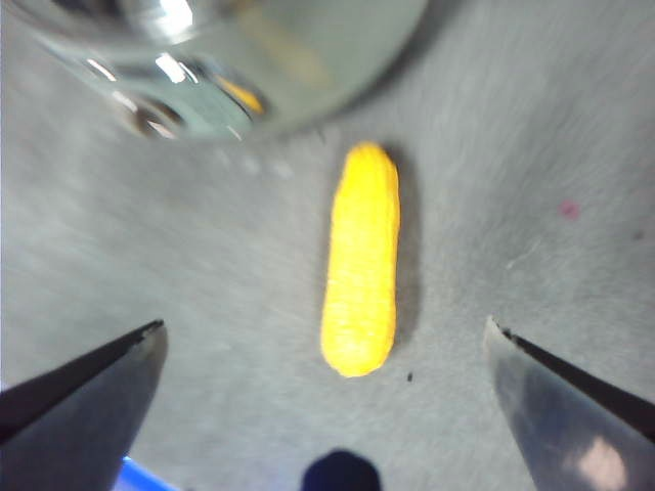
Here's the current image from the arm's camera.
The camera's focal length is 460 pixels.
### What distance separates the corn from the camera? (in centimetres) No need to be exact. Answer in JSON.
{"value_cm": 26}

### How long is the corn in actual size? (in centimetres) No need to be exact. Answer in JSON.
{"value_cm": 14}

### Looking at the picture, what's the actual width of the corn? (in centimetres) No need to be exact. Answer in JSON.
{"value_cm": 4}

